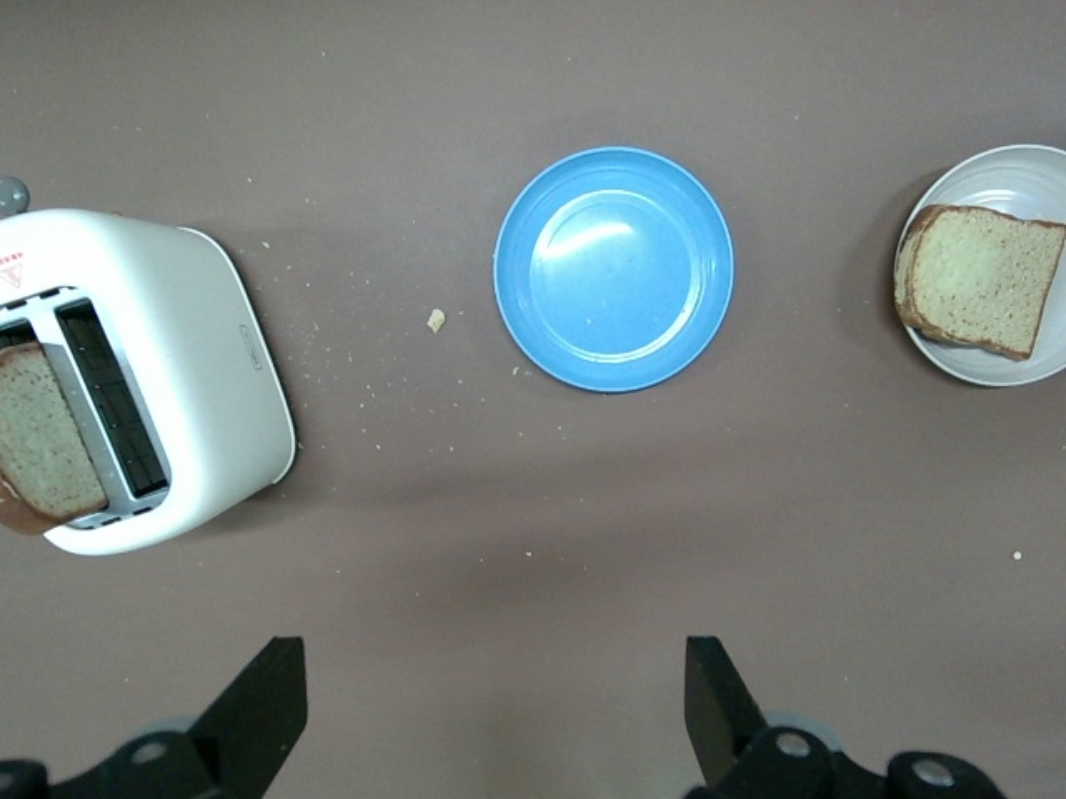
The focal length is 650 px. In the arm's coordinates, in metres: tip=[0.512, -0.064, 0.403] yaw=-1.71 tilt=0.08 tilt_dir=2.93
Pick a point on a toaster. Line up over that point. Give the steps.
Toaster: at (139, 312)
Going straight down, the gripper lands at: (529, 399)
Gap right in the image: about -0.241 m
Gap up in the image: about 0.084 m
Image right, in the arm's axes = (cos(yaw), sin(yaw)) = (cos(-1.71), sin(-1.71)) = (-0.139, -0.990)
Image up, in the arm's axes = (-sin(yaw), cos(yaw)) = (0.990, -0.139)
Move = gap right * image right + gap up * image up = -0.241 * (-0.139, -0.990) + 0.084 * (0.990, -0.139) = (0.117, 0.227) m
Target = tip + move = (0.512, -0.064) + (0.117, 0.227) = (0.629, 0.163) m
Length of the move = sqrt(0.117^2 + 0.227^2) = 0.255 m
Lined up before moving (within 0.02 m)? 0.255 >= 0.02, so no
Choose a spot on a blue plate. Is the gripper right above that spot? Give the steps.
Blue plate: at (612, 248)
Going straight down, the gripper lands at: (529, 399)
Gap right in the image: about 0.072 m
Gap up in the image: about 0.128 m
Image right, in the arm's axes = (cos(yaw), sin(yaw)) = (cos(-1.71), sin(-1.71)) = (-0.139, -0.990)
Image up, in the arm's axes = (-sin(yaw), cos(yaw)) = (0.990, -0.139)
Move = gap right * image right + gap up * image up = 0.072 * (-0.139, -0.990) + 0.128 * (0.990, -0.139) = (0.117, -0.089) m
Target = tip + move = (0.512, -0.064) + (0.117, -0.089) = (0.629, -0.153) m
Length of the move = sqrt(0.117^2 + (-0.089)^2) = 0.147 m
Lined up (within 0.02 m)? 0.147 >= 0.02, so no
